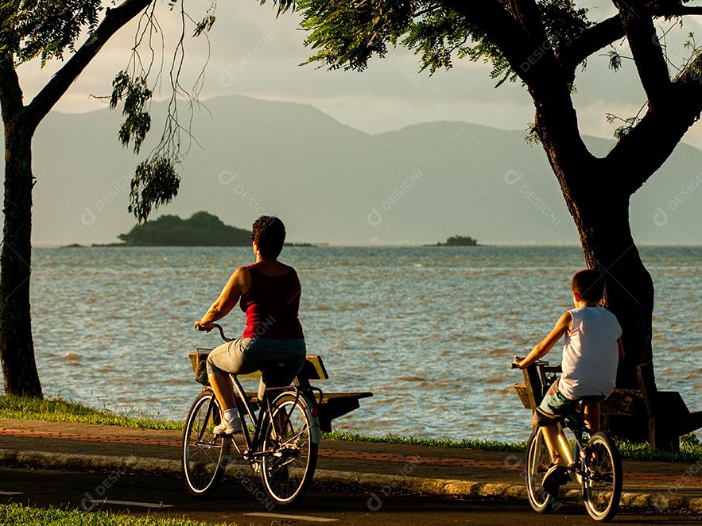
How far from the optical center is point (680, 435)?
27.8 m

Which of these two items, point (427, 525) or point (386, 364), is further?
point (386, 364)

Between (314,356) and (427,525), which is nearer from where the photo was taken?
(427,525)

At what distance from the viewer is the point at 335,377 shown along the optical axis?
68491mm

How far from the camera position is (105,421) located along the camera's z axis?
33180mm

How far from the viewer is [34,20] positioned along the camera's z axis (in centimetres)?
3671

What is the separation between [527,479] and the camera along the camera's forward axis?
1965 cm

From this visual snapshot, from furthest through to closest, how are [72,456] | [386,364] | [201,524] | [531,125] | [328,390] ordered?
[386,364] → [328,390] → [531,125] → [72,456] → [201,524]

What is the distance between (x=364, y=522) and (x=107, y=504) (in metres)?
2.44

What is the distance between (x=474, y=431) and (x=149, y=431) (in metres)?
17.5

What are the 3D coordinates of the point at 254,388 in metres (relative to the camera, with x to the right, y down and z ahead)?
(-2.04, 2.65, 56.10)

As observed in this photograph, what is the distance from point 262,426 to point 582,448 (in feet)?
8.67

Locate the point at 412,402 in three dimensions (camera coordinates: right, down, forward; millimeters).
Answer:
(1307, 2980, 56666)

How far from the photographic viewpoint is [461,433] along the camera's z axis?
4649 cm

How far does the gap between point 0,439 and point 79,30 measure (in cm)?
1207

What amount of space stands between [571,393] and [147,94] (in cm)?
2512

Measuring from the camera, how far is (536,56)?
2958 cm

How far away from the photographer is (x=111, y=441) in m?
27.5

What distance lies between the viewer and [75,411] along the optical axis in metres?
37.6

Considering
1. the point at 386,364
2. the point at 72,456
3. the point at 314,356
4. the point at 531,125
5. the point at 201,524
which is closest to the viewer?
the point at 201,524

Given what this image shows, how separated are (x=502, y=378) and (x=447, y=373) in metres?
3.48

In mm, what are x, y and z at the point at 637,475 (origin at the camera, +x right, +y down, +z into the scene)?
(2421, 1799, 22462)
